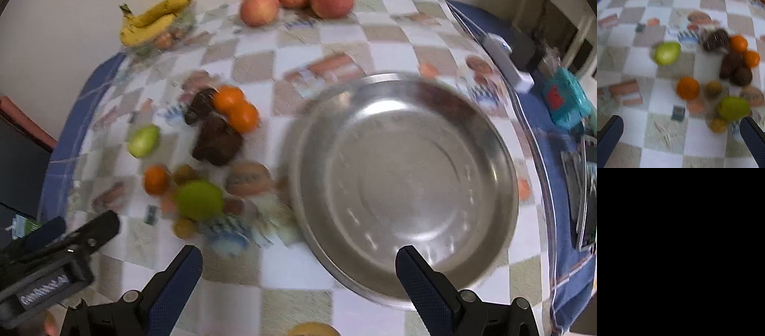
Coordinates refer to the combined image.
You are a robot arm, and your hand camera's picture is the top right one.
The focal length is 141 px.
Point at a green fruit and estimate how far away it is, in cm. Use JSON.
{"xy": [667, 54], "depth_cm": 22.7}
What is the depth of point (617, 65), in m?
0.258
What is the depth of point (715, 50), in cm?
26.6
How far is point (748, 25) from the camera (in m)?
0.287
